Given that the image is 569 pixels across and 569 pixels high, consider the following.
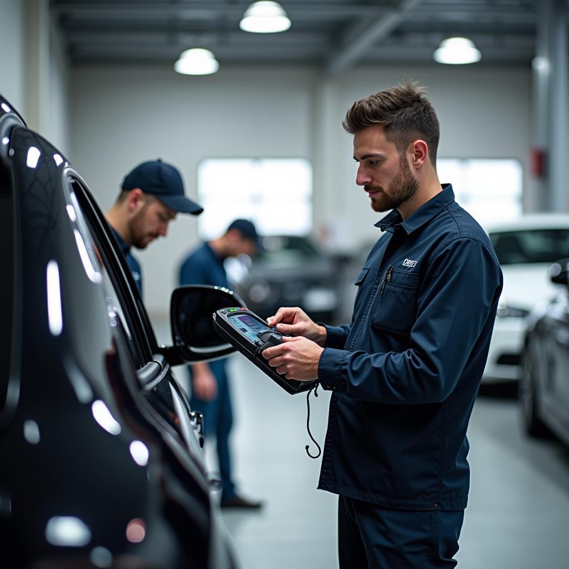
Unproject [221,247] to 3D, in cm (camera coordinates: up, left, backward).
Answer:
(23, 39, -502)

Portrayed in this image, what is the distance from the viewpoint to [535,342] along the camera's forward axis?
6090 mm

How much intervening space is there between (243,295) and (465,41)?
5402 millimetres

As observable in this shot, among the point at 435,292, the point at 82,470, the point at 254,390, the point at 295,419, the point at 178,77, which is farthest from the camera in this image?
the point at 178,77

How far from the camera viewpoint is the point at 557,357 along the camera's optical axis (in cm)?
543

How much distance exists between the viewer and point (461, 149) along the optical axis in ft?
62.1

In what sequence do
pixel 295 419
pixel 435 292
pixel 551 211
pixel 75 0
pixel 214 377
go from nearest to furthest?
pixel 435 292, pixel 214 377, pixel 295 419, pixel 551 211, pixel 75 0

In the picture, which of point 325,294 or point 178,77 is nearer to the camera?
point 325,294

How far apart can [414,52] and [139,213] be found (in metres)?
15.8

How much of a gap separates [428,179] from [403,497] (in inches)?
31.9

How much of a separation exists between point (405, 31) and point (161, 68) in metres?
5.46

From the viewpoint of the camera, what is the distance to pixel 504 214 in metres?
19.2

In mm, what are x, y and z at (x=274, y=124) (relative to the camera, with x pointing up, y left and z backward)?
(3597, 219, -18281)

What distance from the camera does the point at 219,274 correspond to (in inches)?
195

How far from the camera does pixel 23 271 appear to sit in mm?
1233

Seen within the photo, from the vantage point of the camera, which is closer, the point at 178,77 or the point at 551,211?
the point at 551,211

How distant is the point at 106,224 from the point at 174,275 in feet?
52.2

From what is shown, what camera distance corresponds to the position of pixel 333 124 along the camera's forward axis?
18031 mm

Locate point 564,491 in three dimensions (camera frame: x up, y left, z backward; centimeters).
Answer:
(-134, -181, -525)

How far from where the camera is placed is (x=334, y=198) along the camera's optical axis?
18281 mm

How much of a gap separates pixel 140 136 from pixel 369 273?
53.6 feet

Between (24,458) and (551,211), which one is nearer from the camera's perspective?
(24,458)

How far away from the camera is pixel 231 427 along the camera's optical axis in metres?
5.03
